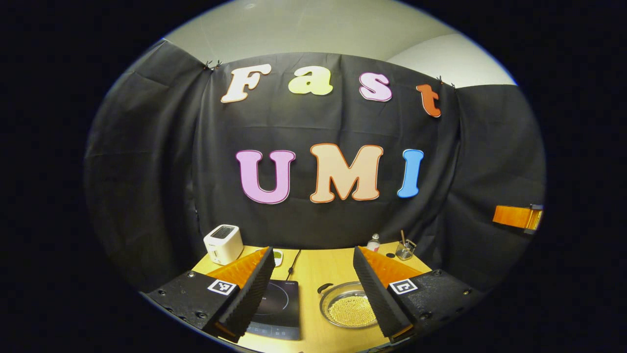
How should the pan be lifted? By its handles, kept level.
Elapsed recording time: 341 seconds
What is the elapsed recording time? The elapsed recording time is 341 seconds.
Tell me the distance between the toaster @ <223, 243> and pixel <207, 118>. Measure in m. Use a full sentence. The segment joining the toaster @ <223, 243> and pixel <207, 118> has a length of 0.729 meters.
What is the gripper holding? Nothing, it's open and empty.
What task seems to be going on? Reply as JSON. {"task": "unclear, possibly cooking", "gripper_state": "open"}
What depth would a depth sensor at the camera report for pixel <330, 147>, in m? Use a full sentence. Pixel <330, 147> sits 0.663 meters from the camera.
